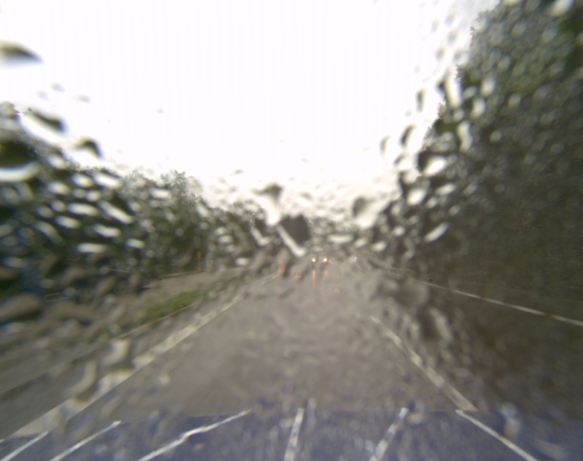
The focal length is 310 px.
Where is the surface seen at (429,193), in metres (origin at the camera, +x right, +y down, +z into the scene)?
(10.60, -2.80, 23.51)

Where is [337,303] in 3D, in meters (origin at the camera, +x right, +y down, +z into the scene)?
(1.48, 2.39, 9.76)

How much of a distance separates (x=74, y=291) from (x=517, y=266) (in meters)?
15.2

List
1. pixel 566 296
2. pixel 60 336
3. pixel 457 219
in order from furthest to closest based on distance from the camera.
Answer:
1. pixel 457 219
2. pixel 566 296
3. pixel 60 336

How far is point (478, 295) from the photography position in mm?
10847

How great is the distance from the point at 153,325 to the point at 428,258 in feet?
56.6

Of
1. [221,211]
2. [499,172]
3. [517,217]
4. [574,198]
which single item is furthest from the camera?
[221,211]

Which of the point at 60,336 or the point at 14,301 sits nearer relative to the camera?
the point at 60,336

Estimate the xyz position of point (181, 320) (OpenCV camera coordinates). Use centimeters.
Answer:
(-279, 230, 774)

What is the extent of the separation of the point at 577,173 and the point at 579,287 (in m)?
3.51

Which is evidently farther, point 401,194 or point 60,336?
point 401,194

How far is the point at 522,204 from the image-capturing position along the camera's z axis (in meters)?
11.1

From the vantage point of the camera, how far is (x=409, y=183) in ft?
116

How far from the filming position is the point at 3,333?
7337 millimetres

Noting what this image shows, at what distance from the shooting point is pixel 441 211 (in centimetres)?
1925

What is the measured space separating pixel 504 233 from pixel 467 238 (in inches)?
121

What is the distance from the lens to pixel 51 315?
941 cm

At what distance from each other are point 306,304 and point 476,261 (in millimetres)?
8545

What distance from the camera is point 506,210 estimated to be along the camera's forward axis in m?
12.0

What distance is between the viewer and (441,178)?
70.0 ft

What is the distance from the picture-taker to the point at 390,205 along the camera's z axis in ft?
148

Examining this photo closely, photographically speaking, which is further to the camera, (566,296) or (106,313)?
(106,313)

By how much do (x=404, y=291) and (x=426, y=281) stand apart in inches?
173
